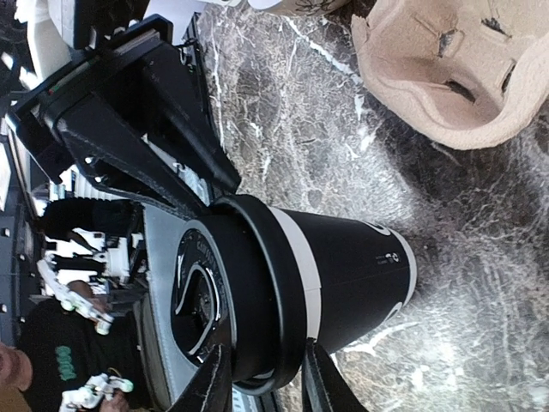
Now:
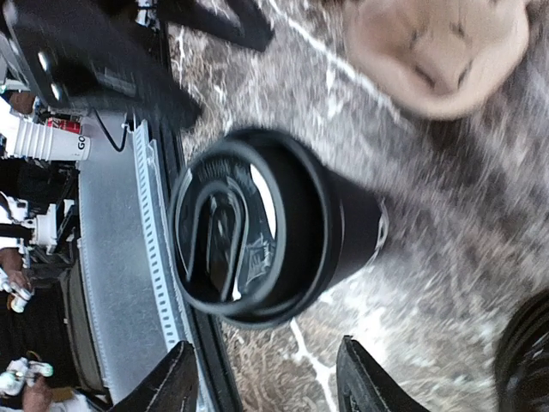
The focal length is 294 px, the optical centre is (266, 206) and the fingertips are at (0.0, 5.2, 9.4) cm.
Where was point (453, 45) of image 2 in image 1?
[489, 44]
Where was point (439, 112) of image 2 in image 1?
[476, 138]
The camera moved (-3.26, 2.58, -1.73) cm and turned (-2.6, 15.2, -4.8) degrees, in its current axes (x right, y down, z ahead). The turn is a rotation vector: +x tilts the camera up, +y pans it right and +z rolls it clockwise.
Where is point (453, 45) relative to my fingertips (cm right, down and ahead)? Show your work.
In image 1: (489, 44)
Lens distortion: too large to triangulate
Estimated depth ≈ 15.5 cm
Right of the camera ≈ 13.0 cm
Down from the camera ≈ -11.3 cm
From the fingertips = (right, down, depth) − fingertips = (13.0, -11.3, 15.5) − (0.0, 5.2, 9.4) = (13.0, -16.5, 6.1) cm
Would the fingertips close on that exact spot? no
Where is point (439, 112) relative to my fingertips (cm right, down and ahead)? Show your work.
In image 1: (476, 138)
Lens distortion: significant, but it mostly cancels in the depth
Without the rotation = (476, 138) rotated by (2.6, -15.2, 4.8) degrees = (381, 147)
Shift in x = 381 − 439 = -58 px
Pixels from centre = 381 − 266 = 115 px
Depth = (focal length × move right − pixels from centre × move ahead) / shift = (294 × (-3.26) − 115 × (-1.73)) / (-58) = (-958.44 − (-198.95)) / (-58) = -759.49 / (-58) = 13.1 cm
Right of the camera ≈ 9.1 cm
Down from the camera ≈ -5.0 cm
From the fingertips = (right, down, depth) − fingertips = (9.1, -5.0, 13.1) − (0.0, 5.2, 9.4) = (9.1, -10.2, 3.7) cm
Would the fingertips close on that exact spot? no
